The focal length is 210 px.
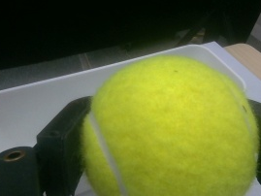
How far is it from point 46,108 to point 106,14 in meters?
1.014

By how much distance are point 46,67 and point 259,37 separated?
165.7 cm

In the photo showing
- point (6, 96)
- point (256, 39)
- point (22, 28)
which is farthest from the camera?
point (256, 39)

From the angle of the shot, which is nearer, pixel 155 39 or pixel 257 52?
pixel 257 52

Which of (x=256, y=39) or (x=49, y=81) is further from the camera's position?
(x=256, y=39)

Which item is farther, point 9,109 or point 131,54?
point 131,54

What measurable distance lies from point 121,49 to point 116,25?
11.77 inches

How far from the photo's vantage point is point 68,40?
1.184m

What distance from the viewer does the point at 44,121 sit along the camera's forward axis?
0.253m

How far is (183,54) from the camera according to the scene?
10.55 inches

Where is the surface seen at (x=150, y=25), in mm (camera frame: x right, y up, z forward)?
(130, 456, 1316)

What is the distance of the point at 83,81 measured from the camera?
0.240m

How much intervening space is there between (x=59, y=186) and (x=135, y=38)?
1.348 m

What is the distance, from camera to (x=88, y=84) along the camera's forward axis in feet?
0.805

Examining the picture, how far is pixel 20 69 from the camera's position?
4.489 ft

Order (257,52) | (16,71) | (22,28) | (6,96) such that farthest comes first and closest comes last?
(16,71) → (22,28) → (257,52) → (6,96)

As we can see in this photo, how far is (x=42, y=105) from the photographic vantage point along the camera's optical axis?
23.9cm

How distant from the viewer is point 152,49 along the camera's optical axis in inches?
59.80

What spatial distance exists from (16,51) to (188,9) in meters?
1.026

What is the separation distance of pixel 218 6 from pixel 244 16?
16.8cm

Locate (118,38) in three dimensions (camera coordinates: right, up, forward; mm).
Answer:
(-69, 369, 1303)

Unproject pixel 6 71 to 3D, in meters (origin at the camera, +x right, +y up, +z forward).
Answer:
(-0.772, 0.167, 1.361)

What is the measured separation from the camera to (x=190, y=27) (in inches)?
56.69
